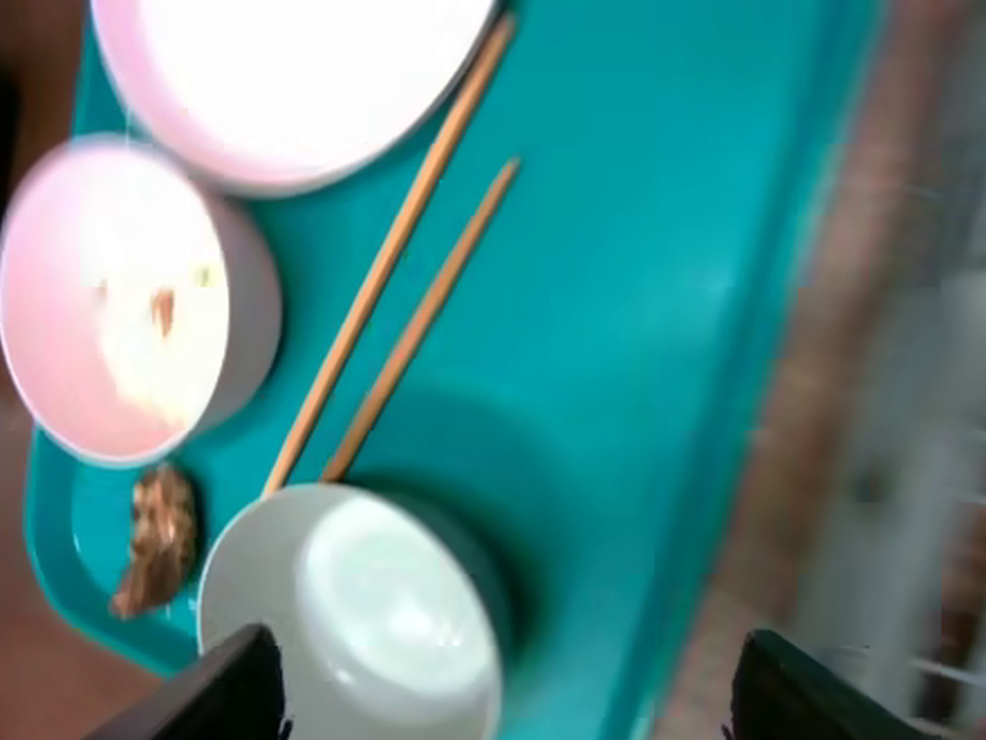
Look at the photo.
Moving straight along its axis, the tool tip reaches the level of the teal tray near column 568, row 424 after 0.167 m.
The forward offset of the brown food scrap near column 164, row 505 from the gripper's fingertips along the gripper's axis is 0.200 m.
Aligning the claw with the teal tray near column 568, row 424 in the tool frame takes 0.022 m to the right and 0.047 m down.
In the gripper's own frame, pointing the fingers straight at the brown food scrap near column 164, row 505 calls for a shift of 0.152 m to the left and 0.104 m down.
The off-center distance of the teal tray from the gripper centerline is 0.022 m to the right.
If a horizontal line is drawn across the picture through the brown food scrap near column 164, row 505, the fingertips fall below it.
